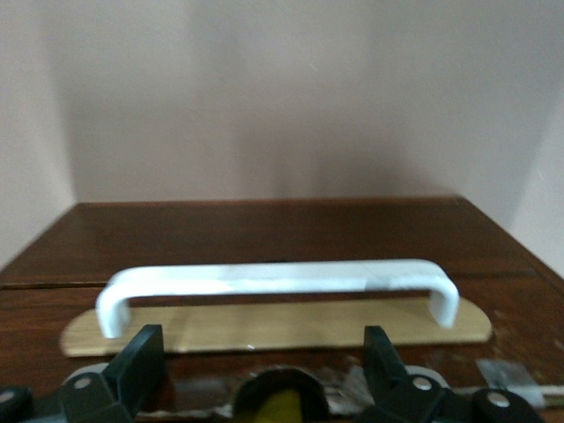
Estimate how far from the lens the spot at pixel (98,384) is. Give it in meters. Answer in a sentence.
As far as I can tell, the spot at pixel (98,384) is 0.104 m from the camera.
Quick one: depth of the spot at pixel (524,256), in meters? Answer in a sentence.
The camera is separated from the spot at pixel (524,256) by 0.229 m.
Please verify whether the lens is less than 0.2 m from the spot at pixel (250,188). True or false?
False
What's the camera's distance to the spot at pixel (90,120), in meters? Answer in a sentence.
The distance from the camera to the spot at pixel (90,120) is 0.264 m.
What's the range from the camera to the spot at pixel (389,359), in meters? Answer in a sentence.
In this image, the depth of the spot at pixel (389,359) is roughly 0.121 m.
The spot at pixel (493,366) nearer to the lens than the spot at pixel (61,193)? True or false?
True
